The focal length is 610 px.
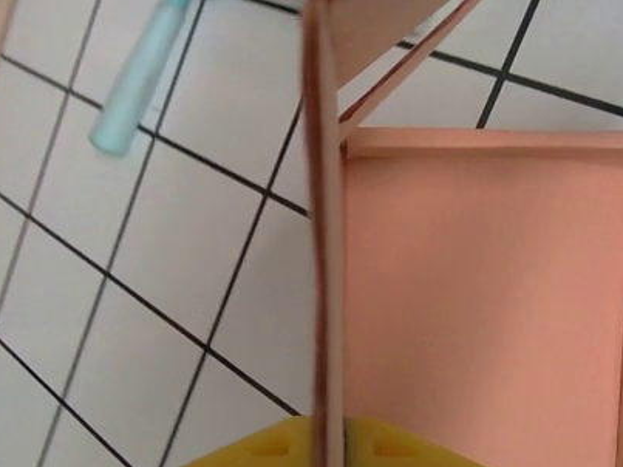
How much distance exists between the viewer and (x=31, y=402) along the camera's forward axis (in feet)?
1.477

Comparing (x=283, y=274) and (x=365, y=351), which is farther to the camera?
(x=283, y=274)

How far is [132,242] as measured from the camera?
0.403m

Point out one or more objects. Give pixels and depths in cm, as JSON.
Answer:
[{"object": "tray", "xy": [498, 317], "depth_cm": 20.6}]

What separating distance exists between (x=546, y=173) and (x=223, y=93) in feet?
0.734

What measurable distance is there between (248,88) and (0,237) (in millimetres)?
256

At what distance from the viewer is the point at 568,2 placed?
0.867 ft

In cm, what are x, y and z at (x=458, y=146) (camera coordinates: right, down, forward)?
(4.1, -2.4, 16.8)

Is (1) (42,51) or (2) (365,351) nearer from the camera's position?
(2) (365,351)

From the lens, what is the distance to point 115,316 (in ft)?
1.339

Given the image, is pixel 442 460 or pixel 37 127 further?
pixel 37 127

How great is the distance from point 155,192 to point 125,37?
0.113m

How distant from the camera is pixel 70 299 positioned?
1.422ft

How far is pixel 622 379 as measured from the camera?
209 millimetres

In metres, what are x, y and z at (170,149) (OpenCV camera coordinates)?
(-0.089, -0.053, 0.388)

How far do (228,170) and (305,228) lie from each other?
0.216 ft

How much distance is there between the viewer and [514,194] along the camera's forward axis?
19.9 centimetres

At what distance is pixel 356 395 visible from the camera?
0.207m
